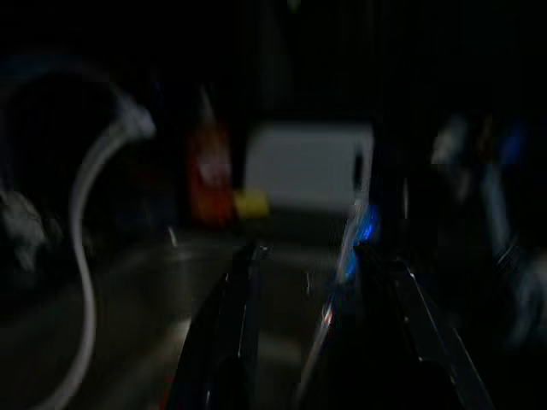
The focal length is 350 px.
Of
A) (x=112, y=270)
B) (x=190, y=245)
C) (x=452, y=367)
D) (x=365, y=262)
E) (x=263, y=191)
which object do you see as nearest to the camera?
(x=452, y=367)

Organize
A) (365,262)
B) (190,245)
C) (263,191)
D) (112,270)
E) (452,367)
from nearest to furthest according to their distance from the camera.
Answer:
(452,367)
(365,262)
(112,270)
(190,245)
(263,191)

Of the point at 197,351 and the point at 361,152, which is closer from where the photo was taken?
the point at 197,351

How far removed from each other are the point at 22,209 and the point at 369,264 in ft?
1.590

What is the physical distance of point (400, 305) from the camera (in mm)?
76

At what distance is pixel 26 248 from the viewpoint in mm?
434

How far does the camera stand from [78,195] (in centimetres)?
45.4

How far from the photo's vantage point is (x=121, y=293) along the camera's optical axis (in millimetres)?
542

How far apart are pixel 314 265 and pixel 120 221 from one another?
35.9 centimetres

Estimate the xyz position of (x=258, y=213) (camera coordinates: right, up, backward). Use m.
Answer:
(-0.039, -0.022, -0.763)

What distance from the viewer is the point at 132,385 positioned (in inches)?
21.29

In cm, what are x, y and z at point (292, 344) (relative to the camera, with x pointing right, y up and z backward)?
(3.0, -25.4, -62.0)

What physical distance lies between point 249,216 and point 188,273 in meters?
0.184

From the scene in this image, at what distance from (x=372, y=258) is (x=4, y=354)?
0.468 meters

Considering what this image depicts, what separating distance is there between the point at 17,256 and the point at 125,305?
17.1cm

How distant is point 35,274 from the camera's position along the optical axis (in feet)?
1.515

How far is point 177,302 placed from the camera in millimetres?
647

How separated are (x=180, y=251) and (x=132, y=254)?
0.303 feet

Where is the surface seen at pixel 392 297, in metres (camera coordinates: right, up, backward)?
(0.027, -0.022, -0.079)

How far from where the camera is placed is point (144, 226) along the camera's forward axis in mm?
648

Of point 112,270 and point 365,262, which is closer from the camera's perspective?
point 365,262

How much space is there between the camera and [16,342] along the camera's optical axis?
40.0cm

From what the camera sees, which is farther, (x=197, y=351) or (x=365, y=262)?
(x=365, y=262)
